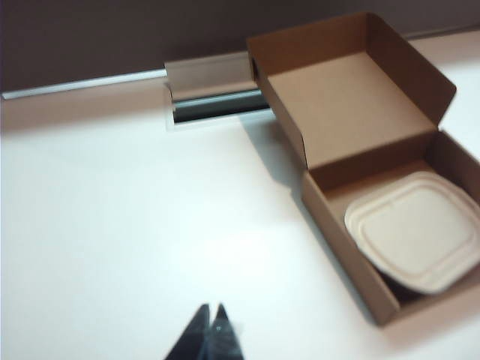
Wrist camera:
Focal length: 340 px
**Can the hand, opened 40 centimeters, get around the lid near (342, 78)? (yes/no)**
Yes

